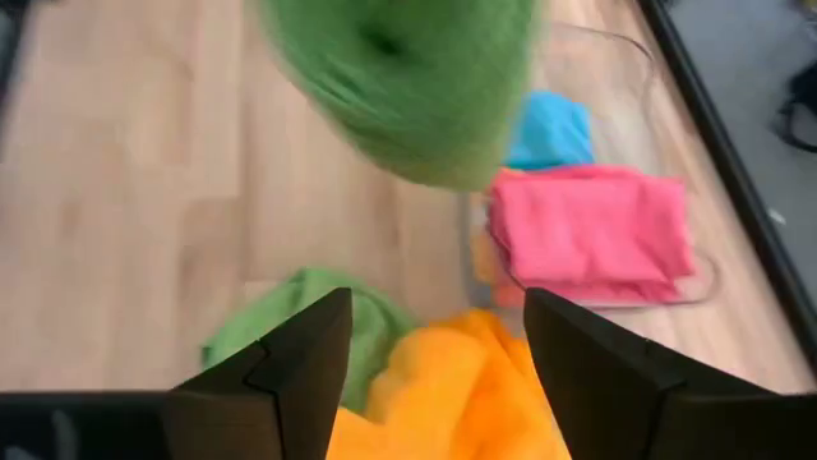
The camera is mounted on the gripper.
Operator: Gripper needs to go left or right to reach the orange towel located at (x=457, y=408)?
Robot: right
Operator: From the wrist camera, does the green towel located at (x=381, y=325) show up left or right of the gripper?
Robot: left
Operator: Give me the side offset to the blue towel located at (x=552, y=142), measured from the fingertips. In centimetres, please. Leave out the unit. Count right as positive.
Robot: +13.2
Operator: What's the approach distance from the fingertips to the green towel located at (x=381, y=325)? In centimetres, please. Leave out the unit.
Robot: 18.5
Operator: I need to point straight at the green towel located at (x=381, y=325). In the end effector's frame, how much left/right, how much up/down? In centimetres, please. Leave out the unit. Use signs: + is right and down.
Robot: (-2.9, +12.7)
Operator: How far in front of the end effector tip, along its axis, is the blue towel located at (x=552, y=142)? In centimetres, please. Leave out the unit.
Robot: 30.9
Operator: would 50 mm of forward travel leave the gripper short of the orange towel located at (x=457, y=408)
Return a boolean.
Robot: True
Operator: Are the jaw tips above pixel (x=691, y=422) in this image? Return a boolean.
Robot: True
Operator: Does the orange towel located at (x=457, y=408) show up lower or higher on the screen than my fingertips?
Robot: Lower
